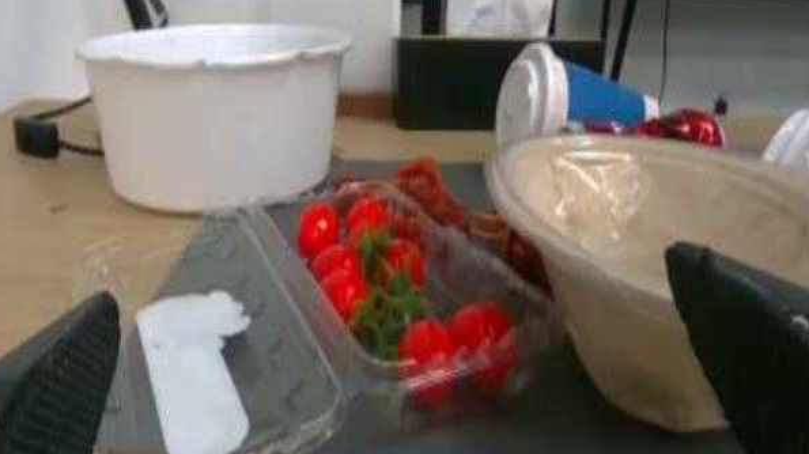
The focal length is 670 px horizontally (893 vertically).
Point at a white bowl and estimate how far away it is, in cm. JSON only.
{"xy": [218, 114], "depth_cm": 47.6}
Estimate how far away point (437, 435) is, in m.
0.28
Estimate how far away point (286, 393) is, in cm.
28.2
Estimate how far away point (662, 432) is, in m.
0.28
